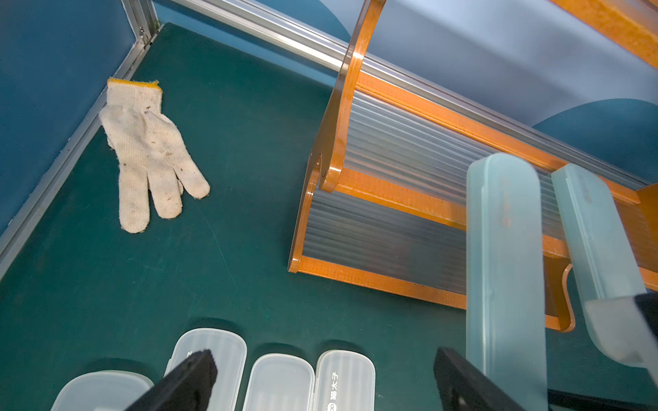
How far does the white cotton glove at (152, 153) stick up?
0.024 m.
